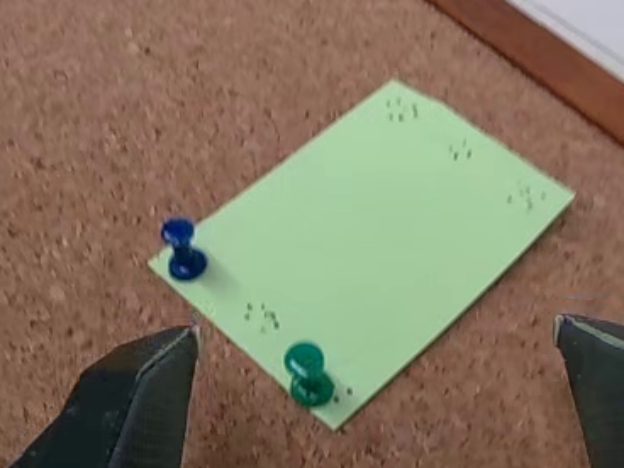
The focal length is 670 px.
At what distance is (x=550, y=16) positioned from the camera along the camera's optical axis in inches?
8.38

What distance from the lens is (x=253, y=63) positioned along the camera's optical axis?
17.2cm

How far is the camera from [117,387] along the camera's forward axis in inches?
3.11

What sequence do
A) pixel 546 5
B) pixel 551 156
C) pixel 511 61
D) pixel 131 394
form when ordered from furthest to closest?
pixel 546 5 → pixel 511 61 → pixel 551 156 → pixel 131 394

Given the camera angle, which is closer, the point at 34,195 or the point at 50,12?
the point at 34,195

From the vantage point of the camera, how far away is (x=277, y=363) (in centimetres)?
12.1

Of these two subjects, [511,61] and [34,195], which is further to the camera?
[511,61]

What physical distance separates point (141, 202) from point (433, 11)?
0.102m

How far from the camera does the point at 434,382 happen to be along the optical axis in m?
0.121

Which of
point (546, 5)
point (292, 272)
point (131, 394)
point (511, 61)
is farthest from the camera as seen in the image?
point (546, 5)

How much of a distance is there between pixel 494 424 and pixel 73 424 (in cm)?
7.4

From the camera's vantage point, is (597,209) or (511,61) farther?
(511,61)

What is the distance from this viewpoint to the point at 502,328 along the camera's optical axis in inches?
5.06

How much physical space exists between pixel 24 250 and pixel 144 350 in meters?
0.055

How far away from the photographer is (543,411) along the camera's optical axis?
0.388 ft

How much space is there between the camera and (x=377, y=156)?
0.154 meters

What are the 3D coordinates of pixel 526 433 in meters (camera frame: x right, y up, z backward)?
(0.038, -0.035, -0.115)

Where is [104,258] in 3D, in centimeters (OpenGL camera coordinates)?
(-4.1, -0.5, -13.3)

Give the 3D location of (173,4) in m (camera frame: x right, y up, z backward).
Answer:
(-0.037, 0.062, -0.185)

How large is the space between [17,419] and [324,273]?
0.062m

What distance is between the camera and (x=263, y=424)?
0.114 m

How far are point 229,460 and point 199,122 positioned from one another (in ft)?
0.265
